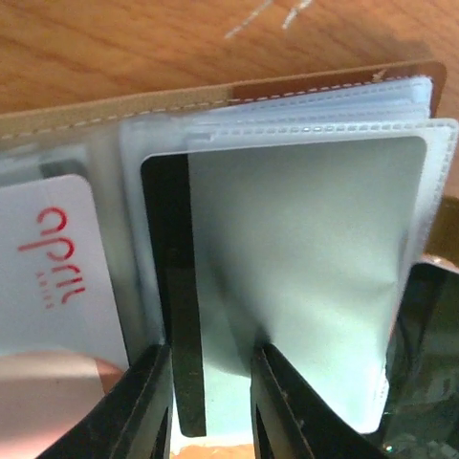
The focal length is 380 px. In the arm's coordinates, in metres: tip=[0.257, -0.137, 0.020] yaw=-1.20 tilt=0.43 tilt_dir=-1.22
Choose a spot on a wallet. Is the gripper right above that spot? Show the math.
Wallet: at (269, 209)
Spot straight below the gripper: (210, 367)
Gap right in the image ≈ 0.010 m
Gap up in the image ≈ 0.043 m
Image right, in the arm's axes = (cos(yaw), sin(yaw)) = (cos(-1.20), sin(-1.20)) = (0.362, -0.932)
Image up, in the arm's axes = (-sin(yaw), cos(yaw)) = (0.932, 0.362)
Move = gap right × image right + gap up × image up = 0.010 × (0.362, -0.932) + 0.043 × (0.932, 0.362) = (0.044, 0.006) m
New position = tip + move = (0.257, -0.137) + (0.044, 0.006) = (0.301, -0.131) m
Distance to move = √(0.044² + 0.006²) = 0.044 m
Lined up (within 0.02 m)? 0.044 ≥ 0.02, so no
